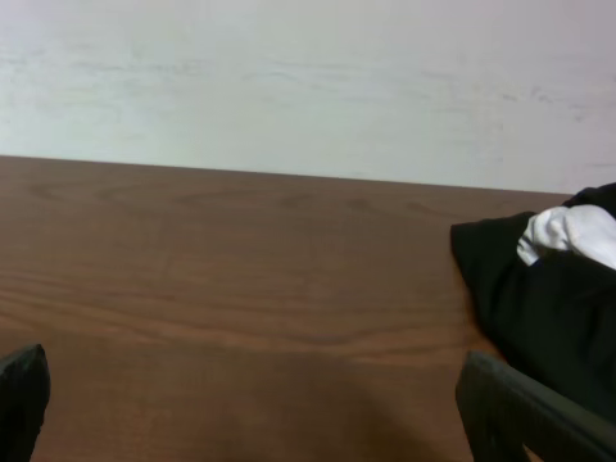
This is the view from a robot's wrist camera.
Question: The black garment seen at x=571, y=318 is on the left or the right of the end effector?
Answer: Right

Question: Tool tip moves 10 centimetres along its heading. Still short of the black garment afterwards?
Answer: Yes

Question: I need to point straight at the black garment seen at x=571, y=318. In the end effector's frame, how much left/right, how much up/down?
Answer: 24.2 centimetres to the right / 12.1 centimetres down

